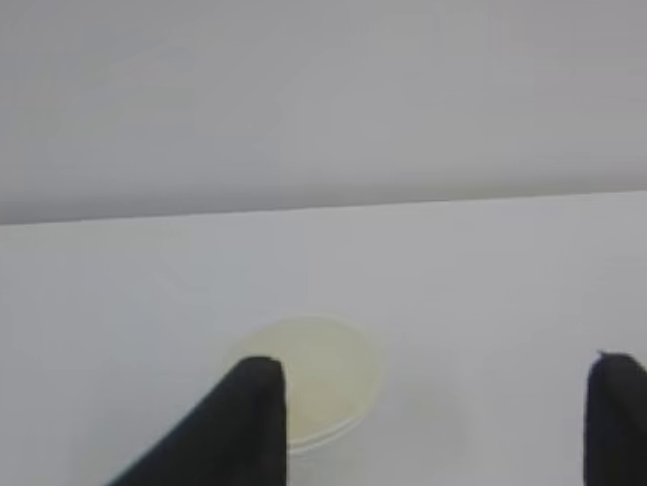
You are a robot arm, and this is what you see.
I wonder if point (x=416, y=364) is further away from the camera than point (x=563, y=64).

No

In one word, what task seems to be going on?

Grasping

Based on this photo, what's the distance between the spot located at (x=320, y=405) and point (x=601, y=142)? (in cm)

35.0 centimetres

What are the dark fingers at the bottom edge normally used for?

They are normally used for gripping and picking up objects.

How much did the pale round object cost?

I can't tell its price from the photo.

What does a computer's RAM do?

Temporarily stores data in use

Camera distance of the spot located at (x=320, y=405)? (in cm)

36.9 centimetres

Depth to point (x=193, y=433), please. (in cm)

10.0 centimetres

